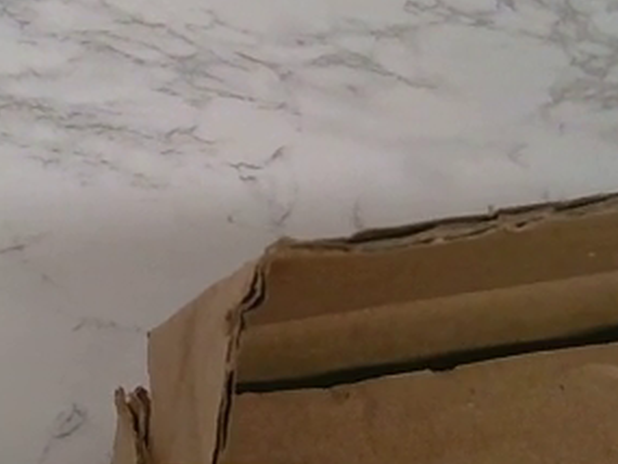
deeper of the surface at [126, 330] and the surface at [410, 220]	The surface at [410, 220].
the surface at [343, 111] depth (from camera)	0.403 m.
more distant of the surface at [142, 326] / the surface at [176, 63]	The surface at [176, 63].
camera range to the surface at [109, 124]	0.351 m.
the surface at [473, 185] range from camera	0.401 m.
